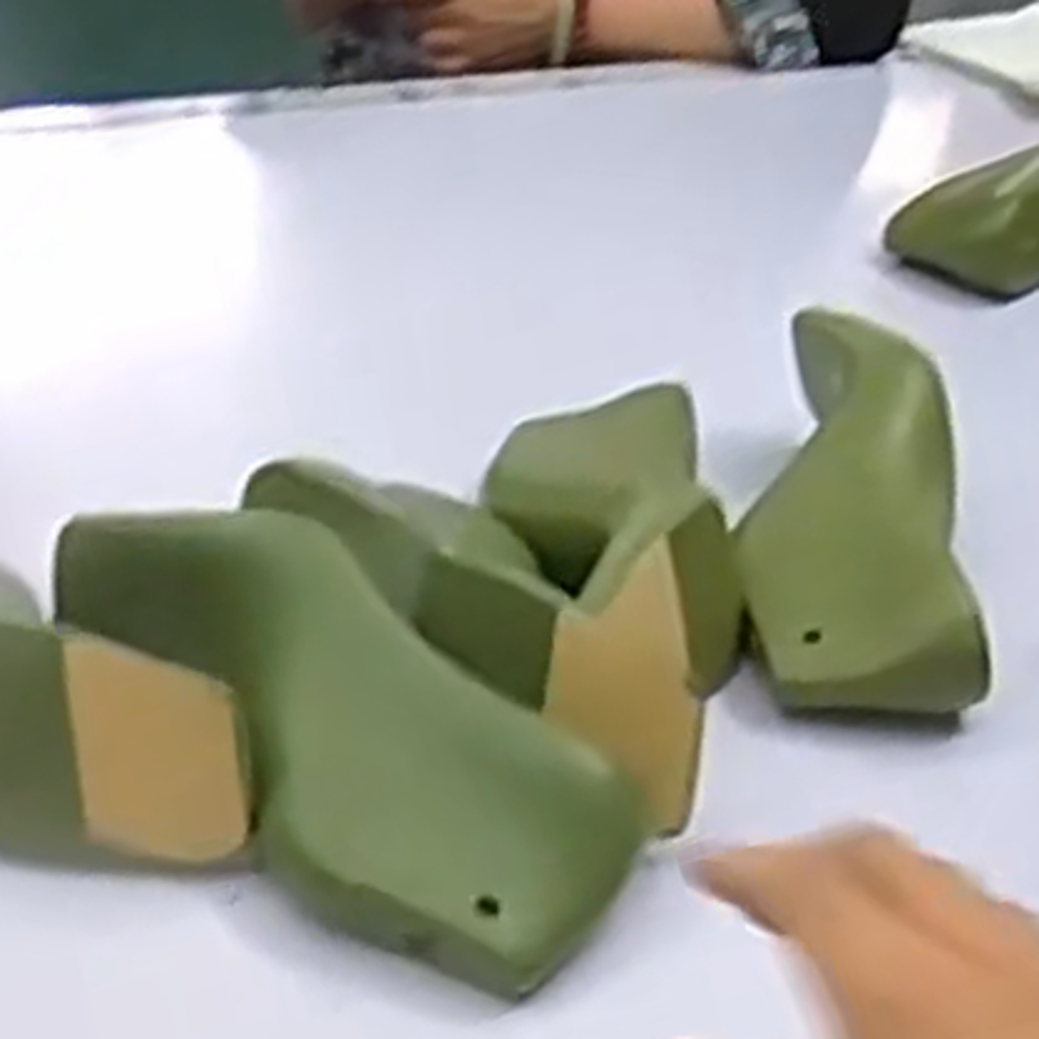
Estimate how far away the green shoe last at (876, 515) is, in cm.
71.7
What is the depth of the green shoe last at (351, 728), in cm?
57.6
